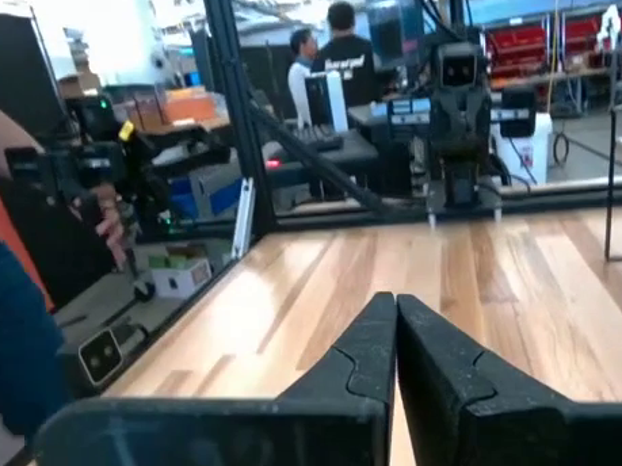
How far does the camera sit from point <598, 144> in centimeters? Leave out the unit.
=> 421.9
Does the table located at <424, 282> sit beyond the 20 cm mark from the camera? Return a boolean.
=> true
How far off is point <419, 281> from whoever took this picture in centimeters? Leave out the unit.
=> 54.5
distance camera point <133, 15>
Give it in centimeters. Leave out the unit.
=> 413.5
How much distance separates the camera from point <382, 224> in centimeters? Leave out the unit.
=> 77.2
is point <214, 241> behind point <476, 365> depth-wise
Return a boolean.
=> true
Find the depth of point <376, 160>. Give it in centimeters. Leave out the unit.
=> 114.0
